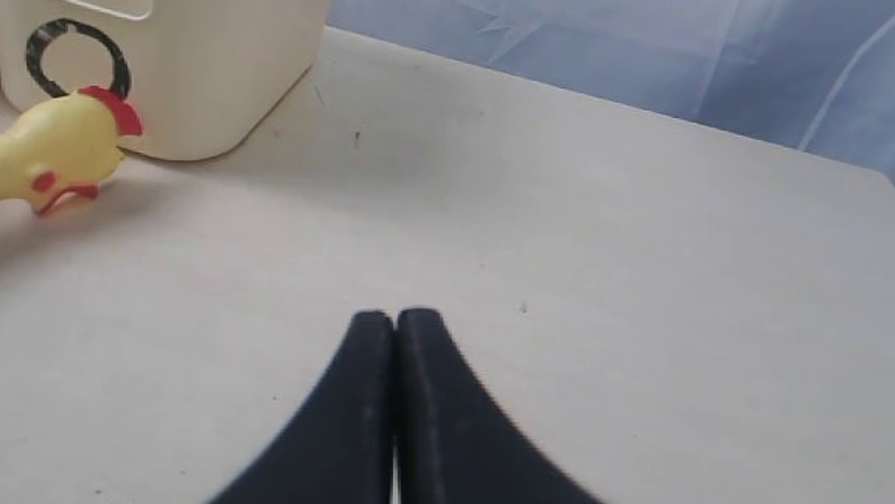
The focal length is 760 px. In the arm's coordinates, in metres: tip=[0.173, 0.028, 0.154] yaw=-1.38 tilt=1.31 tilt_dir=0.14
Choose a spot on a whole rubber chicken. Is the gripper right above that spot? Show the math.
Whole rubber chicken: at (58, 153)
Going straight down, the gripper lands: below the picture
Gap right in the picture ≈ -0.135 m
Gap up in the picture ≈ 0.233 m
Picture right, in the arm's axes = (cos(yaw), sin(yaw)) = (cos(-1.38), sin(-1.38)) = (0.190, -0.982)
Picture up, in the arm's axes = (-sin(yaw), cos(yaw)) = (0.982, 0.190)
Move = gap right × picture right + gap up × picture up = -0.135 × (0.190, -0.982) + 0.233 × (0.982, 0.190) = (0.203, 0.177) m
New position = tip + move = (0.173, 0.028) + (0.203, 0.177) = (0.376, 0.205) m
Length of the move = √(0.203² + 0.177²) = 0.269 m
Lined up (within 0.02 m)? 0.269 ≥ 0.02, so no
